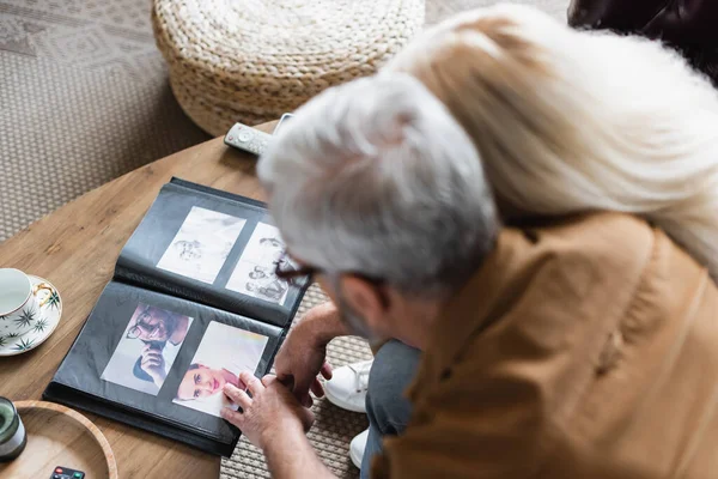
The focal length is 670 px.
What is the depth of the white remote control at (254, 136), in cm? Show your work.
Edges: (224, 141), (292, 114)
Real size across the line of sight: about 13.6 cm
Size in the image = sqrt((292 - 224)^2 + (141 - 114)^2) = 73 px
Distance from the camera = focal length * real size / size in the image = 670 * 13.6 / 73 = 124.8 cm
